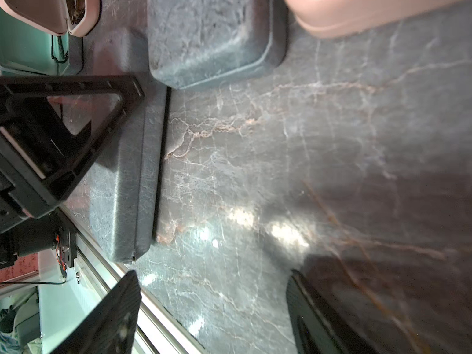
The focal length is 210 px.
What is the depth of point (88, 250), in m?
0.311
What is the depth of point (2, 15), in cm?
26.5
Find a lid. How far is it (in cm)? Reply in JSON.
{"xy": [36, 5], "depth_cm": 23.7}
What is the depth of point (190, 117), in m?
0.144
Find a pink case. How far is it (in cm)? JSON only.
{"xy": [334, 12], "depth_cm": 6.5}
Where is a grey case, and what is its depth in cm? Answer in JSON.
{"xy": [216, 29], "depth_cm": 8.4}
